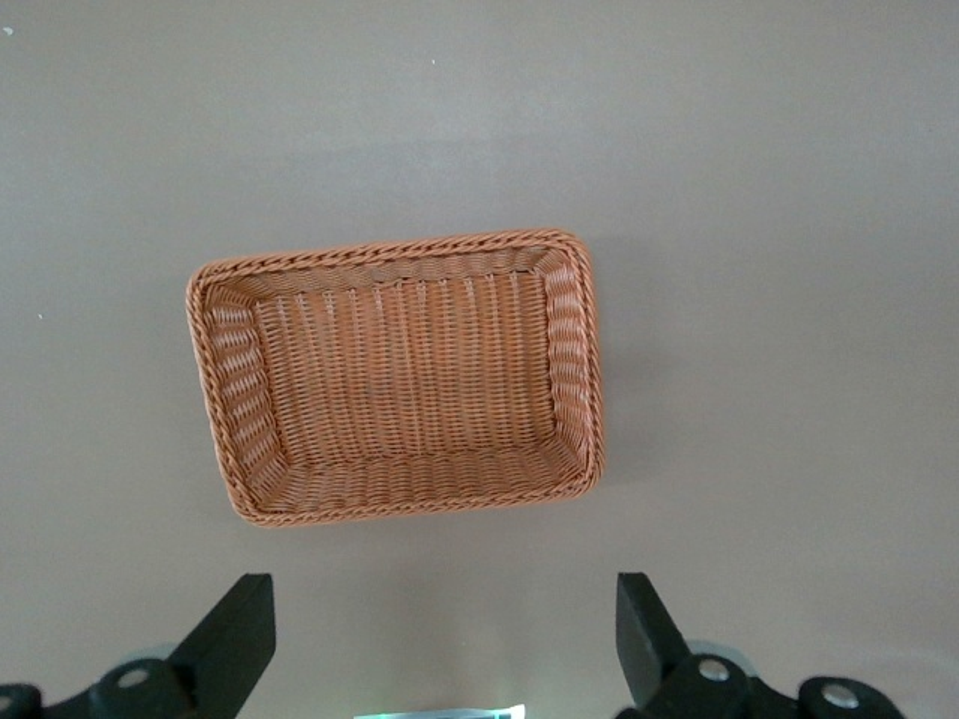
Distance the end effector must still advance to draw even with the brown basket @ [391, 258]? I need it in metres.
around 0.333m
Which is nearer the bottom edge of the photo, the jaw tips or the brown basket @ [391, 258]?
the jaw tips
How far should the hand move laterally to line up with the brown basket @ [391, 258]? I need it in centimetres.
left 6.7cm
